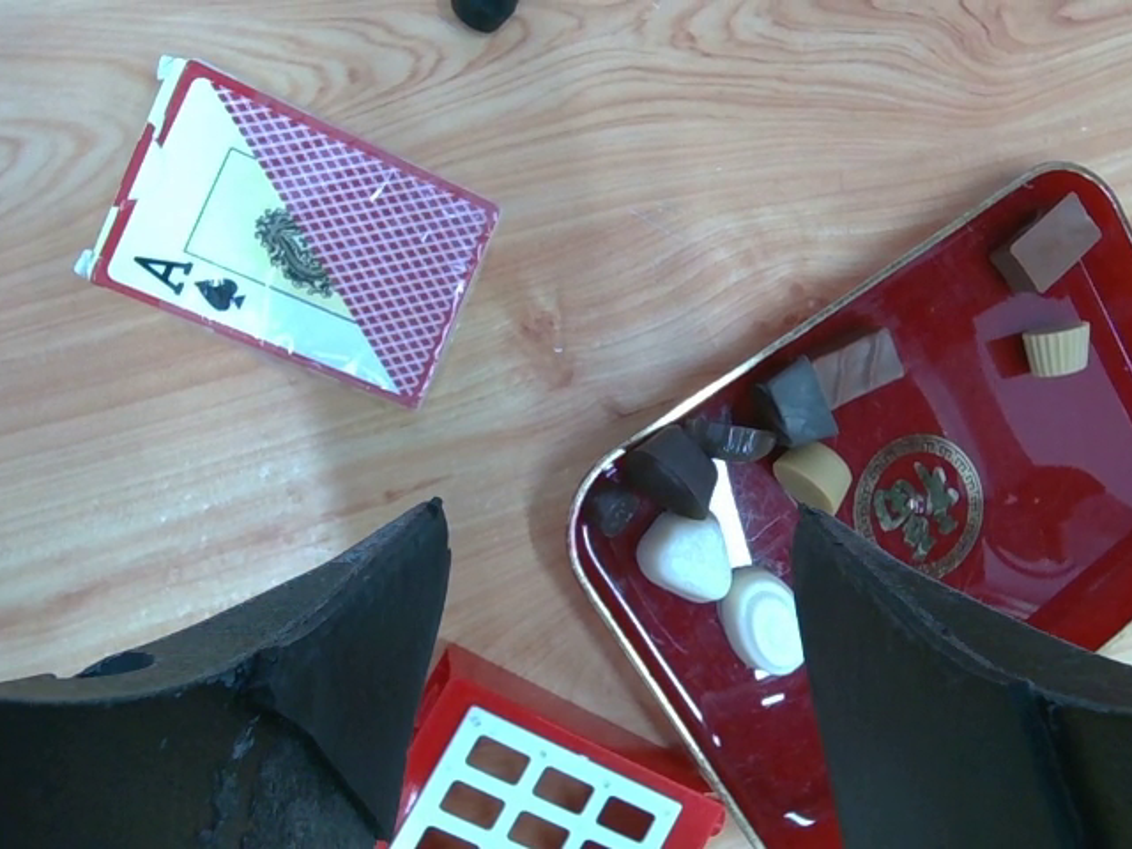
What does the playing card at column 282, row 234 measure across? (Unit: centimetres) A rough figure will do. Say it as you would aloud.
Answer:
six centimetres
